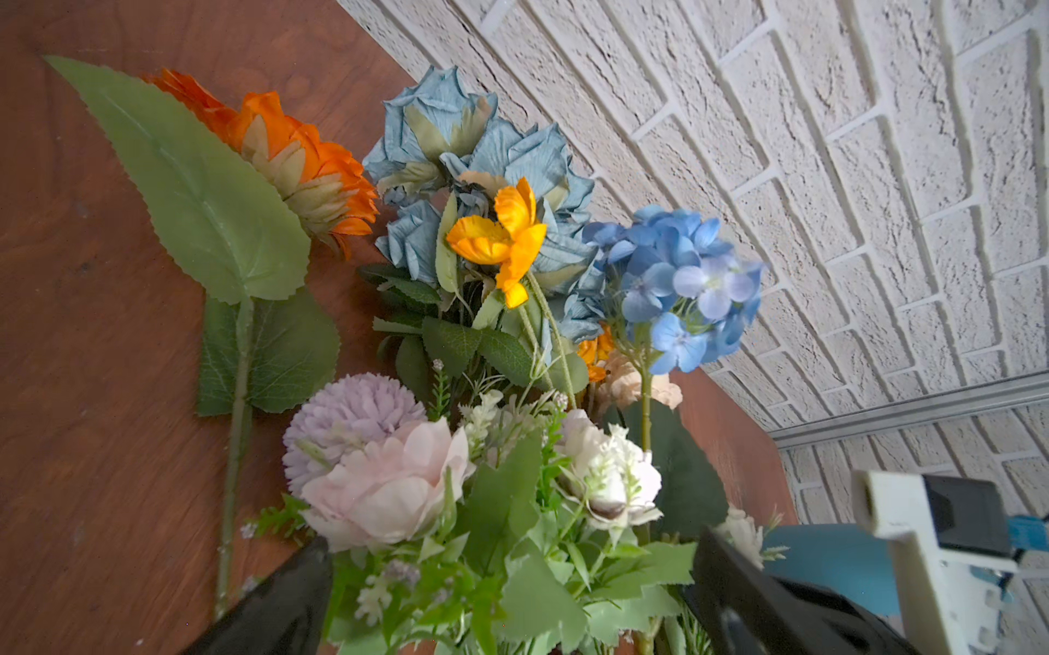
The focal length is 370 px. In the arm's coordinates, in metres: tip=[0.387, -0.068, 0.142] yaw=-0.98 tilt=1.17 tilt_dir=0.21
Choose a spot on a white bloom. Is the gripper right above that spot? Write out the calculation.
White bloom: at (617, 481)
Where the gripper would land: (439, 562)
Offset right in the image ≈ 0.071 m
Offset up in the image ≈ 0.030 m
Image right, in the arm's axes = (cos(yaw), sin(yaw)) = (cos(-0.98), sin(-0.98)) = (0.557, -0.830)
Image up, in the arm's axes = (-sin(yaw), cos(yaw)) = (0.830, 0.557)
Move = offset right × image right + offset up × image up = 0.071 × (0.557, -0.830) + 0.030 × (0.830, 0.557) = (0.064, -0.042) m
Goal = tip + move = (0.387, -0.068) + (0.064, -0.042) = (0.451, -0.110) m
Distance to move = √(0.064² + (-0.042)²) = 0.077 m
Lined up (within 0.02 m)? 0.077 ≥ 0.02, so no
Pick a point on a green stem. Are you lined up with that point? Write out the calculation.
Green stem: at (246, 317)
Where the gripper would land: (439, 562)
Offset right in the image ≈ -0.070 m
Offset up in the image ≈ 0.094 m
Image right, in the arm's axes = (cos(yaw), sin(yaw)) = (cos(-0.98), sin(-0.98)) = (0.557, -0.830)
Image up, in the arm's axes = (-sin(yaw), cos(yaw)) = (0.830, 0.557)
Move = offset right × image right + offset up × image up = -0.070 × (0.557, -0.830) + 0.094 × (0.830, 0.557) = (0.039, 0.110) m
Goal = tip + move = (0.387, -0.068) + (0.039, 0.110) = (0.426, 0.042) m
Distance to move = √(0.039² + 0.110²) = 0.117 m
Lined up (within 0.02 m)? 0.117 ≥ 0.02, so no
